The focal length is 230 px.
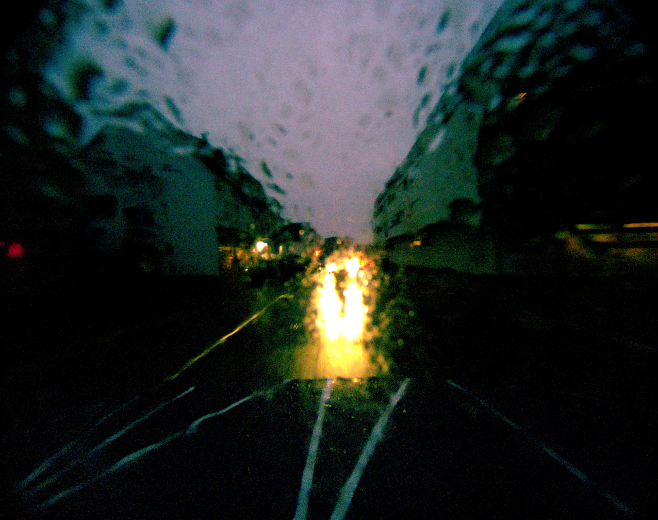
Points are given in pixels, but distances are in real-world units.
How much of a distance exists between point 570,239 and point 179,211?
21.5 metres

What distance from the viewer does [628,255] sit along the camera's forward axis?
10.2 meters

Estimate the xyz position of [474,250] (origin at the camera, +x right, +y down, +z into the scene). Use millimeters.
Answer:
(7858, -669, 12628)

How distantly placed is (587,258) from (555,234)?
1.70 metres

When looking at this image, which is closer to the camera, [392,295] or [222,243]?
[392,295]

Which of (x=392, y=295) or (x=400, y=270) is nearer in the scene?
(x=392, y=295)

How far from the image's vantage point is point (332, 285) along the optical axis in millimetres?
15886

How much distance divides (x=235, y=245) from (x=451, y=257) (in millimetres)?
15855

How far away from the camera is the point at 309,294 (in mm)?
11088

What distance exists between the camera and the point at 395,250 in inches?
1183

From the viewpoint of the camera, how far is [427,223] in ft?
56.1

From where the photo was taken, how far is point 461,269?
13905 millimetres

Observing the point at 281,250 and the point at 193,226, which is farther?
the point at 281,250

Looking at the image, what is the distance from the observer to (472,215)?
11369mm

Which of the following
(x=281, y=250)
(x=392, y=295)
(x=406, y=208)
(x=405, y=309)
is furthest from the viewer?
(x=281, y=250)

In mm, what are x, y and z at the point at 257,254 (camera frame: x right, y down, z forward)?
(-7648, -863, 24379)

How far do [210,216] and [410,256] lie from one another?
725 inches

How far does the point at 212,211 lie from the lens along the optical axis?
1524cm

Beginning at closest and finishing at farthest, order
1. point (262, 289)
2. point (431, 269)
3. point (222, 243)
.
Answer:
point (262, 289), point (222, 243), point (431, 269)

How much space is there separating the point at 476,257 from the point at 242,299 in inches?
472

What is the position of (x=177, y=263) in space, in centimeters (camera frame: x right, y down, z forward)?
(-1019, 9, 1541)

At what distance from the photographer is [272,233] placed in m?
29.3

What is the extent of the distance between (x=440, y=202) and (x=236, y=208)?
15303 millimetres
